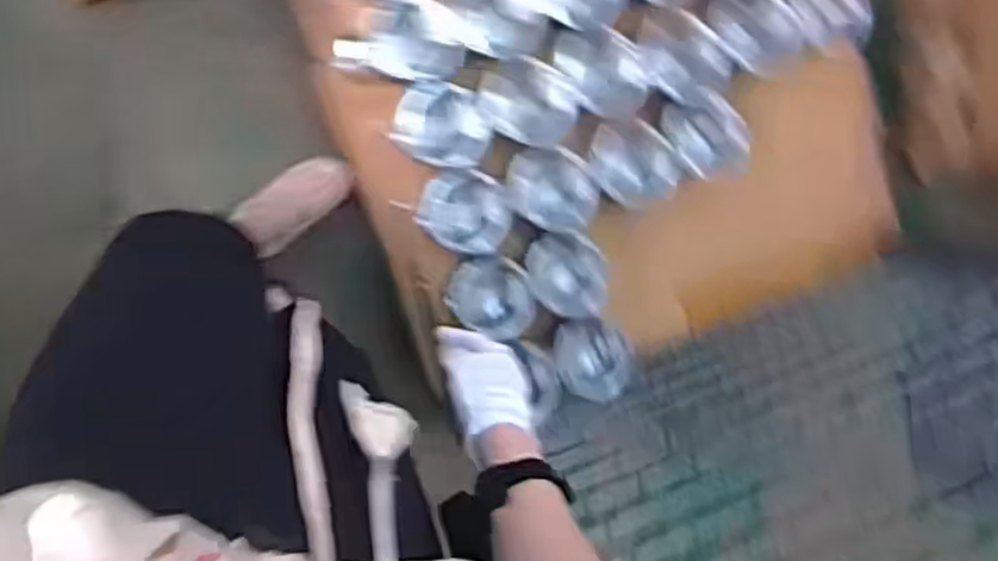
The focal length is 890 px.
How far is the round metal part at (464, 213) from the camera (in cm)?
111.6
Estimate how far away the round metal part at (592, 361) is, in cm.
114.4
